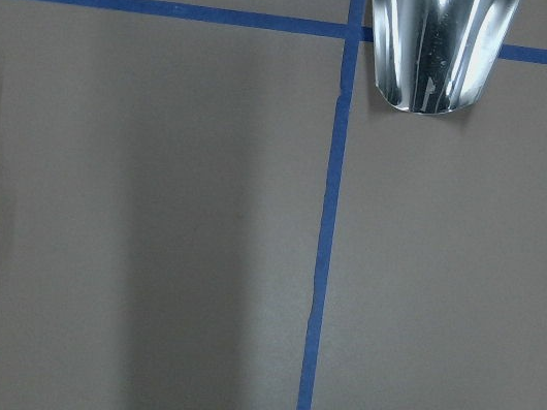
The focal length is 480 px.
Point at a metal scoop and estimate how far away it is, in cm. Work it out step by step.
Pixel: (449, 7)
Endpoints: (373, 14), (513, 14)
Apparent size = 513 - 373 = 140 px
Real size ~ 8.7 cm
Depth = focal length * real size / apparent size = 480 * 8.7 / 140 = 29.8 cm
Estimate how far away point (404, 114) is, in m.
0.332
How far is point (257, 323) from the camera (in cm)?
34.3
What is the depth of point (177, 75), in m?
0.331
